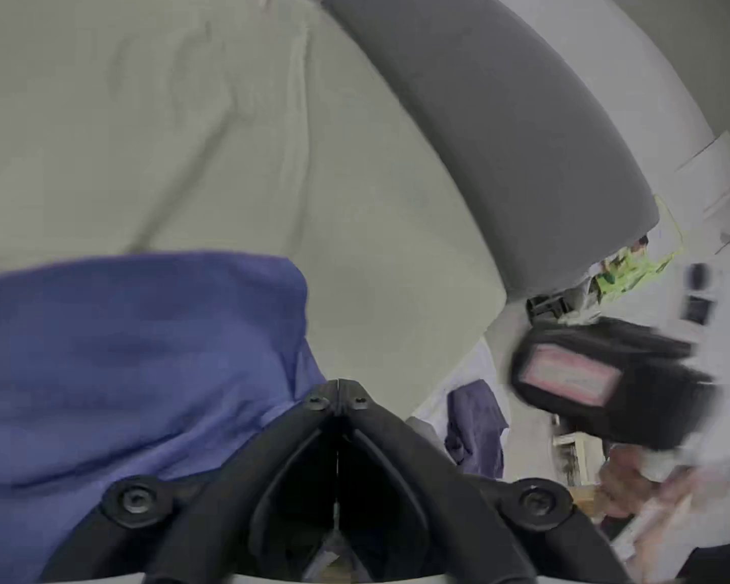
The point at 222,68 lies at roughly 27.4 centimeters from the camera.
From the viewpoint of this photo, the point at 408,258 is 42.0 centimeters away.
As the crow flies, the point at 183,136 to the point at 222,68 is 16.8 centimeters.
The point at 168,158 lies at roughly 19.3 centimeters from the camera.
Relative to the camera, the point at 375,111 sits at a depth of 59.0 centimeters.
